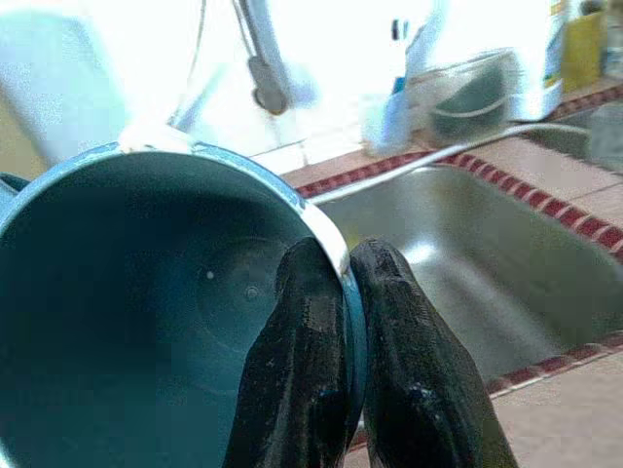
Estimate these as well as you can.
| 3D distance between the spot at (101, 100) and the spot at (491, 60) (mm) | 474 |
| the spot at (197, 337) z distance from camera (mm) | 143 |
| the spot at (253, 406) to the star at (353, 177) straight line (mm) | no star in this image |
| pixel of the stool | no stool visible |
